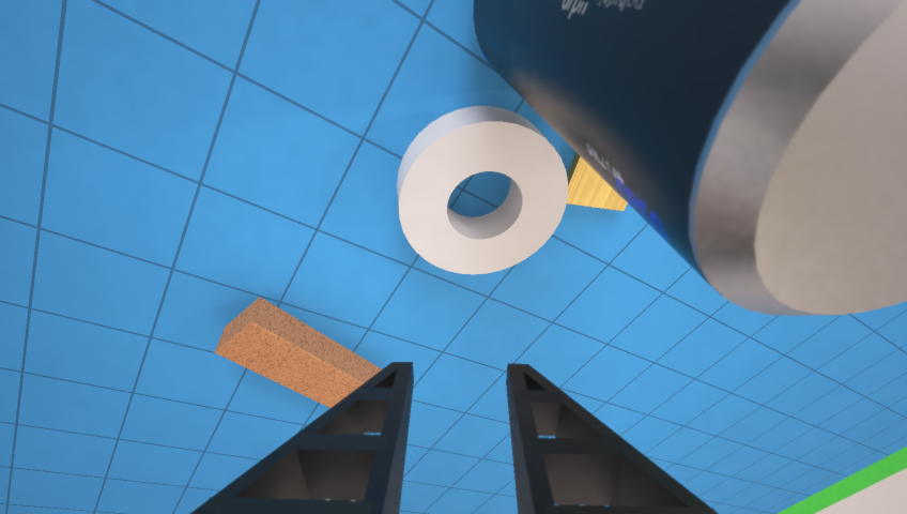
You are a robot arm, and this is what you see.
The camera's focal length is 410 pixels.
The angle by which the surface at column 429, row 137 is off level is 89 deg.
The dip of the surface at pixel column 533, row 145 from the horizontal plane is 0 deg.
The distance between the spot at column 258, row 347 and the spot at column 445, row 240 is 11 centimetres.
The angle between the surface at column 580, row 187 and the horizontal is 0 deg.
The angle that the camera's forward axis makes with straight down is 37 deg.
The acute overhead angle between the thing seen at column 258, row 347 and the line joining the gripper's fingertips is 51 deg.
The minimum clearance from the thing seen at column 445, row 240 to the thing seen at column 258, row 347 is 8 centimetres.
